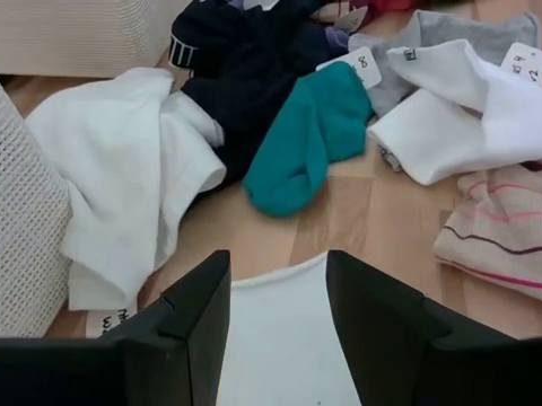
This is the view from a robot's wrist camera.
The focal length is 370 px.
Calculate the tool-frame translation, excluding approach, that aligns the gripper with the paper tag at (529, 62).
right 224 mm, then up 65 mm

How far in front of the tool tip does the paper tag at (529, 62) sit along the gripper's pointing direction, ignoring sideways offset?
224 mm

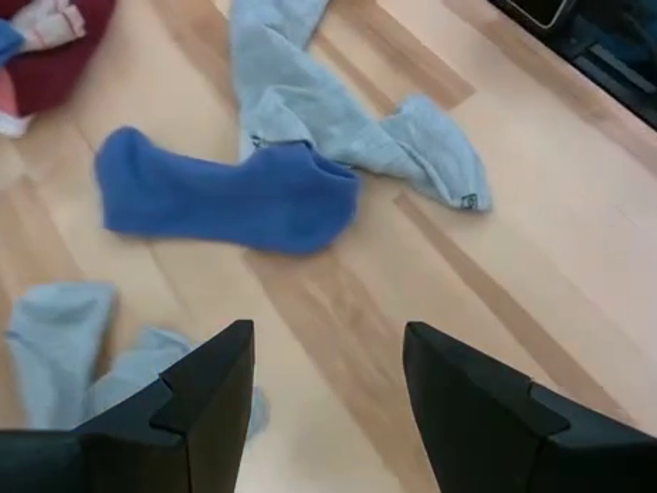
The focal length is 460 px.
Calculate the tool-frame translation, excluding approach, that aligns the gripper with the long grey sock at (300, 105).
left 4 mm, then up 48 mm

How far in front of the tool tip does the blue sock at (274, 203) sit along the gripper's pointing direction, ignoring sideways offset?
153 mm

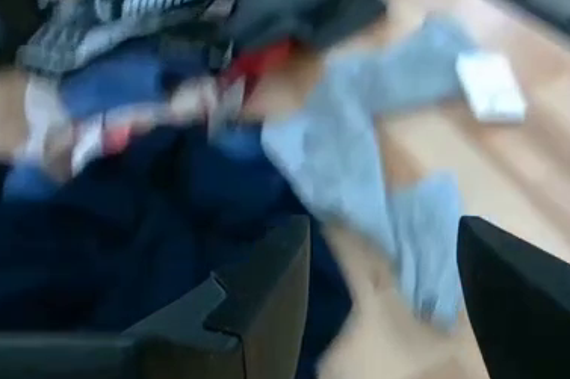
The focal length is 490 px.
Calculate the tool-frame translation, excluding approach, that aligns the gripper with the navy garment at (67, 263).
left 131 mm, then down 63 mm

How far in front of the tool tip does the navy garment at (67, 263) sit along the gripper's pointing direction, ignoring sideways offset?
87 mm

